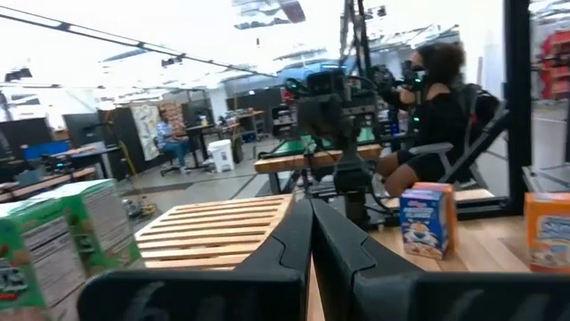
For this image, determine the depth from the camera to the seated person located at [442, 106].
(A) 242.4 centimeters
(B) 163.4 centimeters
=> B
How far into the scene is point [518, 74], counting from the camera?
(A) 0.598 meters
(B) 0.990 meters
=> A
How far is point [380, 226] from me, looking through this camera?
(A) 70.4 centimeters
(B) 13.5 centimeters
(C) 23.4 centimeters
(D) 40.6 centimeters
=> A
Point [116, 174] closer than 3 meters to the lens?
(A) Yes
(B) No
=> B
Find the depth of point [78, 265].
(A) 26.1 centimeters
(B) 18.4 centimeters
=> A
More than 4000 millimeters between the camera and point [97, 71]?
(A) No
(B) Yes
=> B
